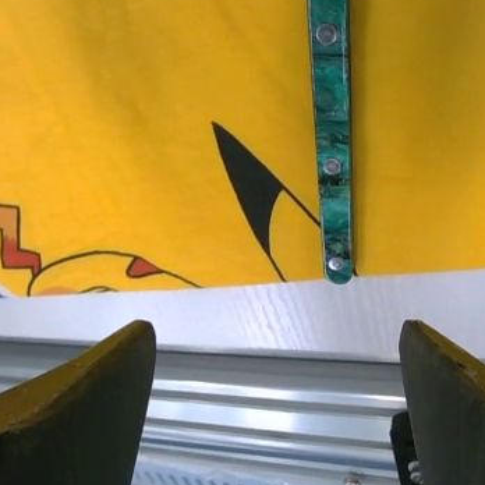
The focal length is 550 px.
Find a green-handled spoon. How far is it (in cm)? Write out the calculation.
Location: (328, 121)
Edge pixels: (314, 98), (350, 96)
Span in pixels = √((350 - 314)² + (98 - 96)²) = 36 px
Real span ≈ 1.2 cm
Depth = focal length × real span / span in pixels = 550 × 1.2 / 36 = 18.3 cm
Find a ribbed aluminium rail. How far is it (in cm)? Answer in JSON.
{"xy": [262, 379], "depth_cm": 30.3}
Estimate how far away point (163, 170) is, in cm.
22.8
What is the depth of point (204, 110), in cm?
20.5
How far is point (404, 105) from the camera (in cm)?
18.3
